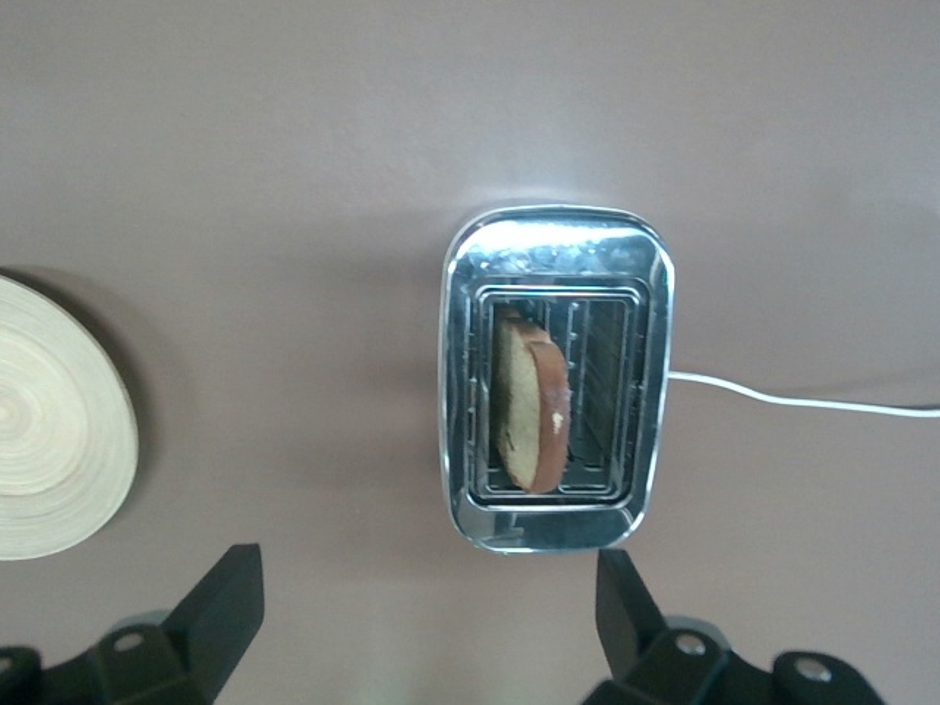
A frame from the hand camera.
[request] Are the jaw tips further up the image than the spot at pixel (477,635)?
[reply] yes
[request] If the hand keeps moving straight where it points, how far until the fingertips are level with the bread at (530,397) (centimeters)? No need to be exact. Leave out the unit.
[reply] 19
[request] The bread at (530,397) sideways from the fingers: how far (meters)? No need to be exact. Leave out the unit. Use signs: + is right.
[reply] 0.05
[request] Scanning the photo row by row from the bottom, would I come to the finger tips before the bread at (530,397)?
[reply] yes
